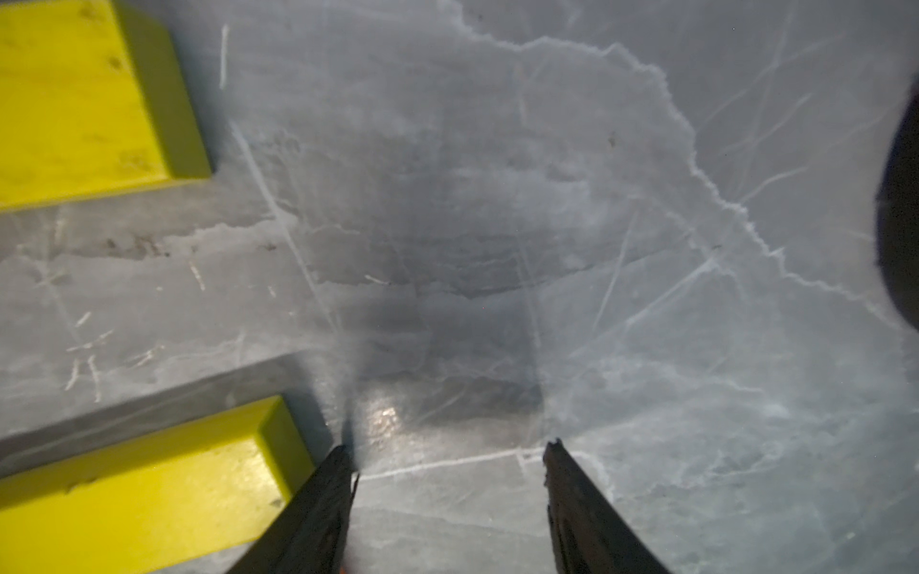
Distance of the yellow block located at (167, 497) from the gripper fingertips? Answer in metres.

0.072 m

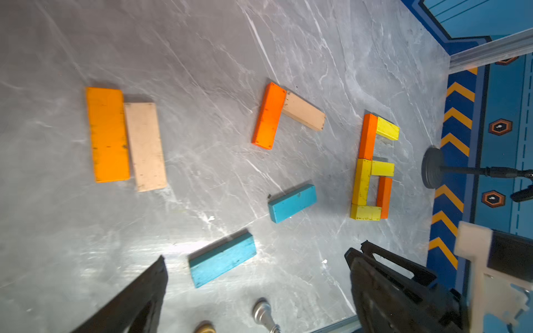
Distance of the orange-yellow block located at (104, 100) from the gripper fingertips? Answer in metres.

0.209 m

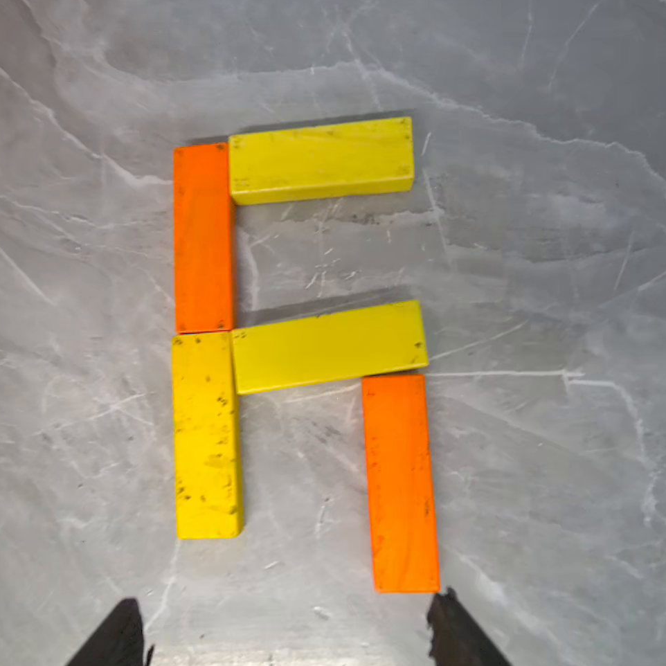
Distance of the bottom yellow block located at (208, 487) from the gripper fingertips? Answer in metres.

0.130 m

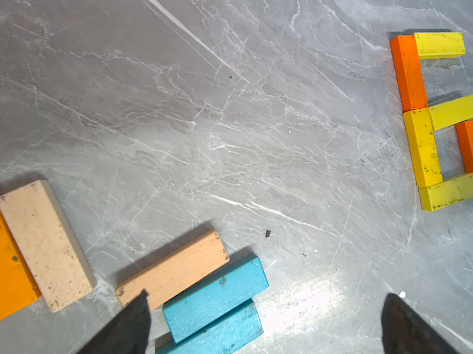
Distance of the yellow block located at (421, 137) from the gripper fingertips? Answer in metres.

0.312 m

